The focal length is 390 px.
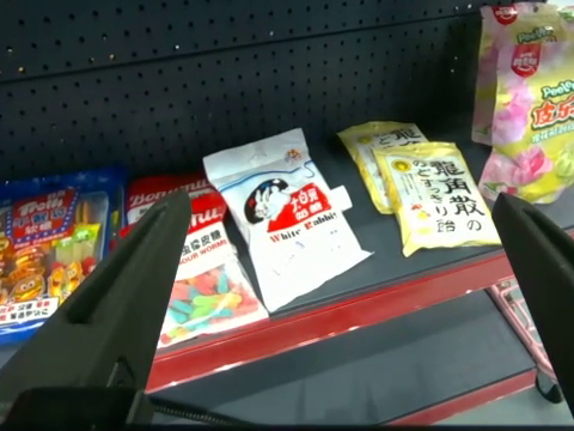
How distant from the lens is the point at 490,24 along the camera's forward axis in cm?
52.9

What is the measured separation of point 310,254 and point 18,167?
401 mm

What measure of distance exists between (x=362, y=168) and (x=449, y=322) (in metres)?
0.465

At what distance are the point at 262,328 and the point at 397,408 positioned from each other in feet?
1.477

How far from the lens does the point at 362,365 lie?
771 millimetres

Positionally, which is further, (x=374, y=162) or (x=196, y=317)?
(x=374, y=162)

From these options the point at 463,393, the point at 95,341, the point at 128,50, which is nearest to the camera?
the point at 95,341

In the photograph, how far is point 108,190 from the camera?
0.532m

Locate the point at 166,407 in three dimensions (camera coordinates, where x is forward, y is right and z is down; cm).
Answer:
(72.7, -22.0, 35.3)

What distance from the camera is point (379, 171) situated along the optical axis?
0.546m

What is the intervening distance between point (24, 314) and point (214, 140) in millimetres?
318

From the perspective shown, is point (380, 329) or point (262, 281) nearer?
point (262, 281)

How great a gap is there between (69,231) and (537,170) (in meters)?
0.581

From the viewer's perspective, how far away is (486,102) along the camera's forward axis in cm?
57.0

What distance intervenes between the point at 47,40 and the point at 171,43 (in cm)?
12.9

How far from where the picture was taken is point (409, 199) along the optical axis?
1.624ft

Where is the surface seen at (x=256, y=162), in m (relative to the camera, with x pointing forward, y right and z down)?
(0.519, -0.039, -0.069)

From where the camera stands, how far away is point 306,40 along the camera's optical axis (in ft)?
1.704

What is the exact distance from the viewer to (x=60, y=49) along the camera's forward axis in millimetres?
457

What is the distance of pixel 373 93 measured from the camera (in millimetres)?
605

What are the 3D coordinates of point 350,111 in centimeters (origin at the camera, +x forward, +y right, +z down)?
(61.8, 10.2, -16.3)

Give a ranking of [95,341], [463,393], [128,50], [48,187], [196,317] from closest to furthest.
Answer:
[95,341] → [196,317] → [128,50] → [48,187] → [463,393]

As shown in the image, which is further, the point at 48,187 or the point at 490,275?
the point at 48,187
